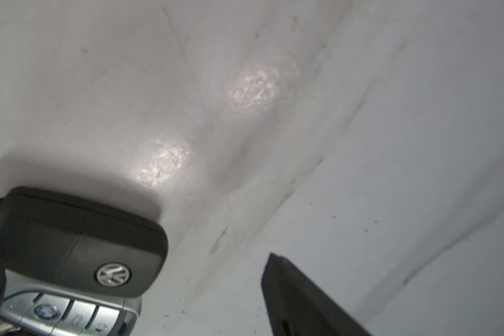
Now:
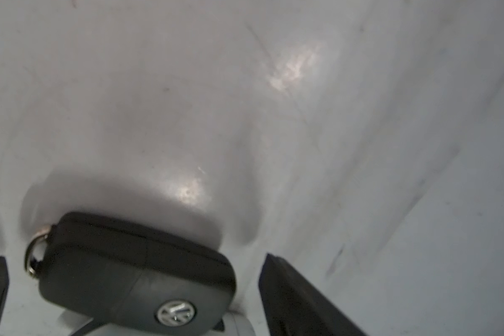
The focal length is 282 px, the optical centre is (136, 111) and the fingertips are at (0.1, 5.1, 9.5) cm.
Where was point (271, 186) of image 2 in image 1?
[171, 163]
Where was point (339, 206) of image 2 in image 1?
[226, 191]
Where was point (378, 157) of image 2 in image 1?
[261, 152]
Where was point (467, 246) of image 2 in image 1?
[323, 242]
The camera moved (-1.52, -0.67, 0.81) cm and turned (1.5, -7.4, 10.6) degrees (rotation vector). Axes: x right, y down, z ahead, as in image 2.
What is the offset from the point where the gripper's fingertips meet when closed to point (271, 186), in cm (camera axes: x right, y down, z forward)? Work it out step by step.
In image 1: (171, 163)
Lens distortion: small
With the camera's turn undone = (171, 163) rotated by (-1.5, 7.4, -10.6) degrees = (219, 161)
Disparity in x = 219 − 271 = -52 px
Pixels from centre = 219 − 136 = 83 px
Depth = (focal length × move right − pixels from centre × move ahead) ÷ disparity = (282 × (-1.52) − 83 × 0.81) ÷ (-52) = (-428.64 − 67.23) ÷ (-52) = -495.87 ÷ (-52) = 9.5 cm
Right of the camera = (x − centre x) × depth ÷ focal length = (271 − 136) × 9.5 ÷ 282 = 4.5 cm
Down from the camera = (y − centre y) × depth ÷ focal length = (186 − 111) × 9.5 ÷ 282 = 2.5 cm
Offset = (right, down, depth) − fingertips = (4.5, 2.5, 9.5) − (0.1, 5.1, 9.5) = (4.4, -2.6, 0.0) cm
Between the fingers? no
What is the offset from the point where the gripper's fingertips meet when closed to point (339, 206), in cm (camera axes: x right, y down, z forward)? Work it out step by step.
In image 1: (226, 191)
Lens distortion: small
With the camera's turn undone = (226, 191) rotated by (-1.5, 7.4, -10.6) degrees = (284, 181)
Disparity in x = 284 − 339 = -55 px
Pixels from centre = 284 − 136 = 148 px
Depth = (focal length × move right − pixels from centre × move ahead) ÷ disparity = (282 × (-1.52) − 148 × 0.81) ÷ (-55) = (-428.64 − 119.88) ÷ (-55) = -548.52 ÷ (-55) = 10.0 cm
Right of the camera ≈ 7.2 cm
Down from the camera ≈ 3.1 cm
Offset = (right, down, depth) − fingertips = (7.2, 3.1, 10.0) − (0.1, 5.1, 9.5) = (7.1, -2.0, 0.5) cm
Between the fingers? no
